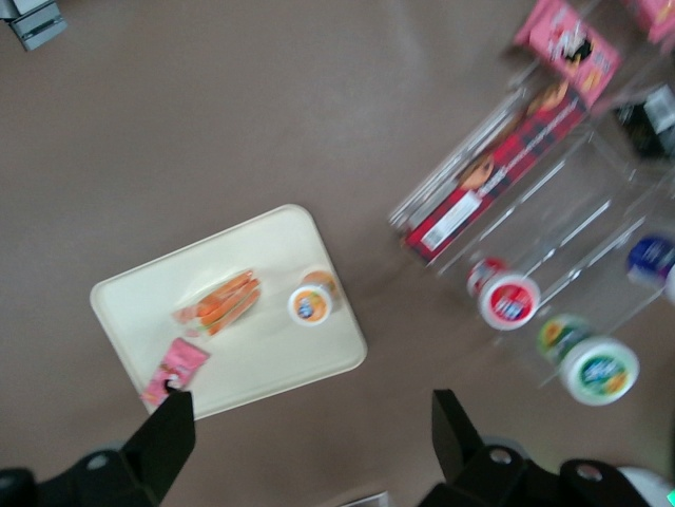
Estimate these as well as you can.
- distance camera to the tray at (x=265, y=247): 23.4 inches
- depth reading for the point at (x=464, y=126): 21.1 inches
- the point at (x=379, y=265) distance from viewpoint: 23.1 inches
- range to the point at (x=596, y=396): 14.1 inches
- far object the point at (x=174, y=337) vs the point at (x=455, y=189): the point at (x=174, y=337)
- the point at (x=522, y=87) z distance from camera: 20.4 inches
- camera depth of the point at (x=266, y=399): 25.7 inches
